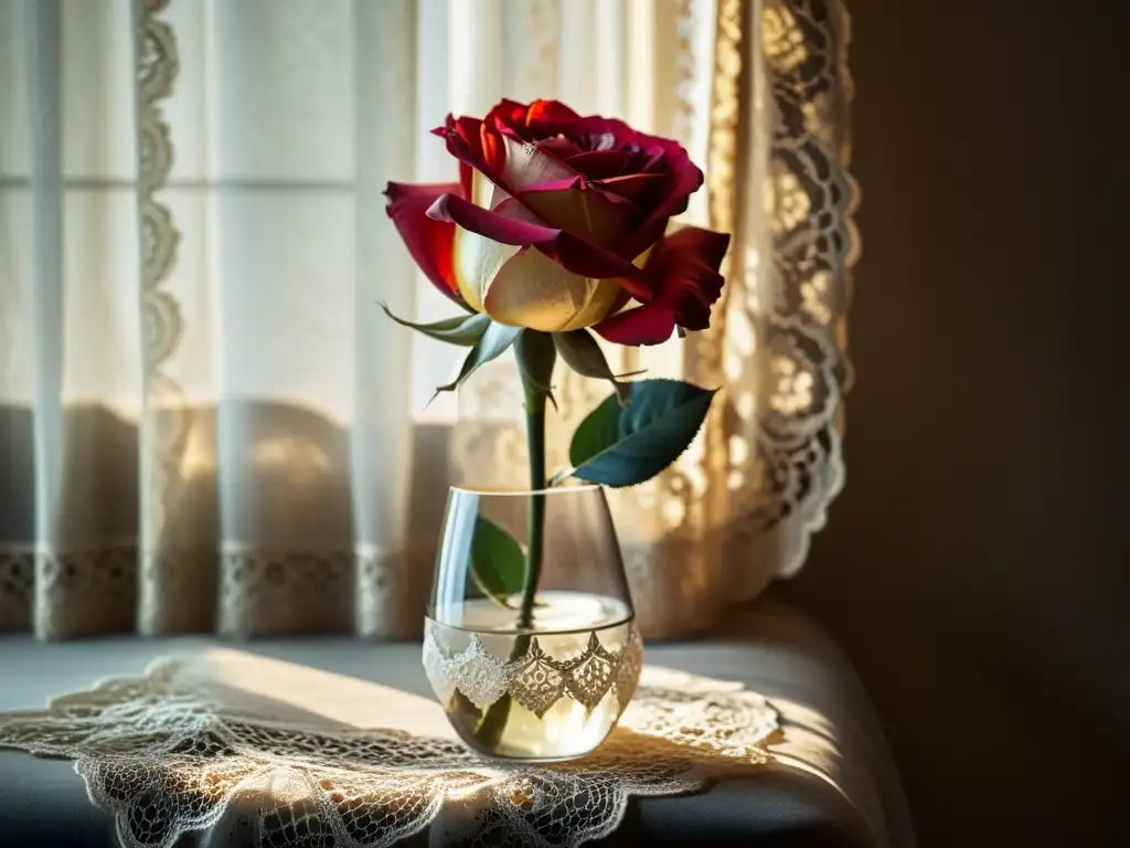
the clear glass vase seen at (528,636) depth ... 0.67 m
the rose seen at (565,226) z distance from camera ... 0.66 m
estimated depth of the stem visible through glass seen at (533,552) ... 0.69 m
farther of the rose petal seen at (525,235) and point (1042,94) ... point (1042,94)
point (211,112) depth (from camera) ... 0.89 m
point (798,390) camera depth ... 0.86 m
